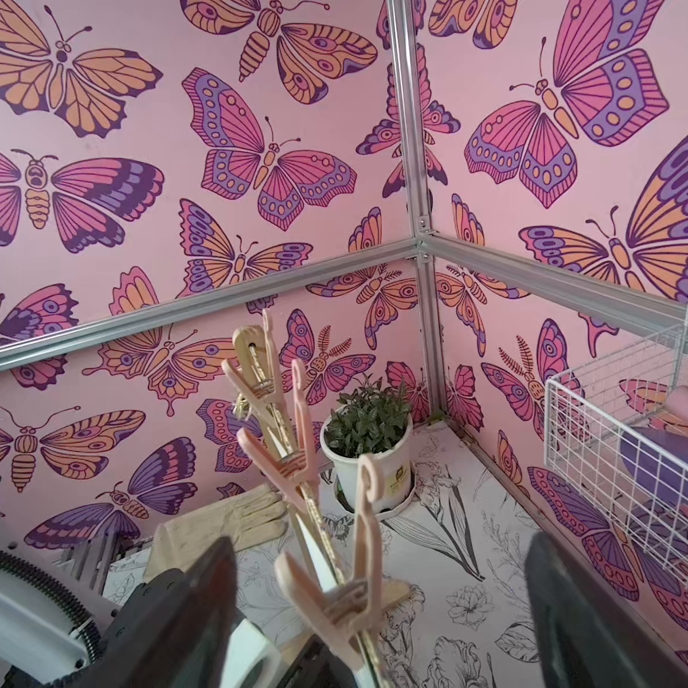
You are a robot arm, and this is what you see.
### Please say distance from gripper finger tip until the pale clothespin at (342,612). Tell me briefly.
From the fingertips, the distance to the pale clothespin at (342,612) comes to 4.7 cm.

